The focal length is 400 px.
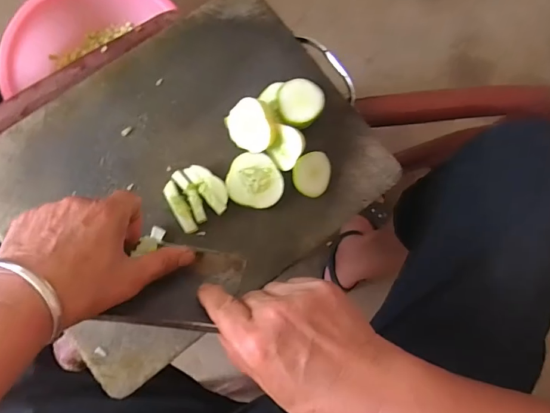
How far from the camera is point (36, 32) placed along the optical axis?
0.714 meters

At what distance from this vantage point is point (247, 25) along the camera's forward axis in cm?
43.0

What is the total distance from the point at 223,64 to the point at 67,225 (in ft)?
0.755

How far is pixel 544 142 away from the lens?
1.240ft

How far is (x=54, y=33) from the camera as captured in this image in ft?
2.374

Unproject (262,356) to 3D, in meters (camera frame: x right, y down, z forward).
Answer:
(-0.008, 0.091, 0.247)

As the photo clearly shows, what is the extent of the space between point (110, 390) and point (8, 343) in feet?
0.569

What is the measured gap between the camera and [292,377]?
246mm

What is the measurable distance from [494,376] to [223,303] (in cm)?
29.4

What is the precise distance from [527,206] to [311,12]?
0.643 m

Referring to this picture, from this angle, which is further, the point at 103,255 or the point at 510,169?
the point at 510,169

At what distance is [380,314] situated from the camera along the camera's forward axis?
0.462m

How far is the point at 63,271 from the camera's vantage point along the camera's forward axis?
260 mm

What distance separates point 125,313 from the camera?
0.304m

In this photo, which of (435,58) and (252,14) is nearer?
(252,14)

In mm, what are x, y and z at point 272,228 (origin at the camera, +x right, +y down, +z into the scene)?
(-2, 21, 399)

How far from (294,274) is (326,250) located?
3.03 inches

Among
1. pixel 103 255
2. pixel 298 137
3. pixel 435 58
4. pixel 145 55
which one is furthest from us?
pixel 435 58

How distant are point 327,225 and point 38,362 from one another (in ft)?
1.006

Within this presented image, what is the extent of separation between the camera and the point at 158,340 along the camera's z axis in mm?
385

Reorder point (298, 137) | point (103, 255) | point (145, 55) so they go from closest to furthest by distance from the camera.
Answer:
point (103, 255)
point (298, 137)
point (145, 55)

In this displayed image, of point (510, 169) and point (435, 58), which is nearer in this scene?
point (510, 169)

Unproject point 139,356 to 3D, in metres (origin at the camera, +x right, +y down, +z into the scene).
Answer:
(-0.126, 0.140, 0.383)
